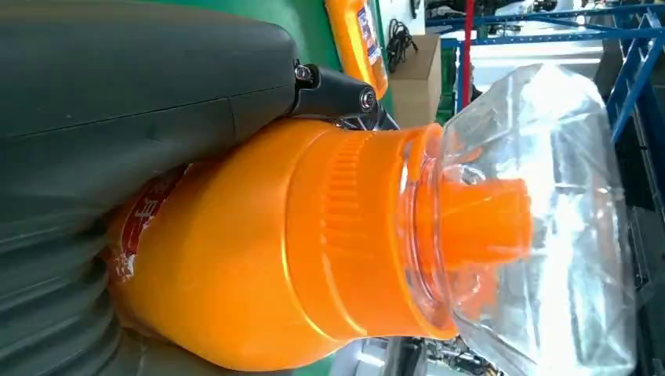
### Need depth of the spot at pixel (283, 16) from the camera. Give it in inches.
18.2 inches

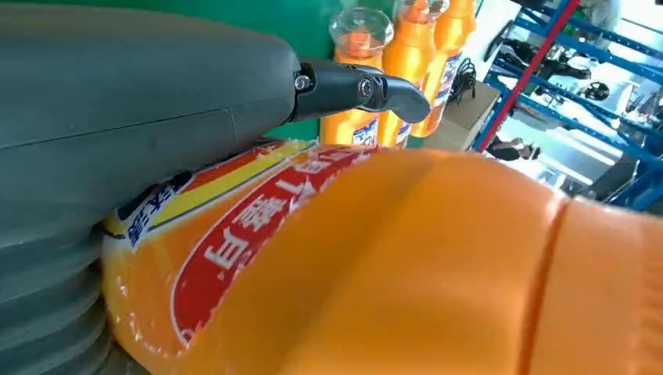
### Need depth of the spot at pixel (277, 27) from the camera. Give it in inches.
11.6 inches

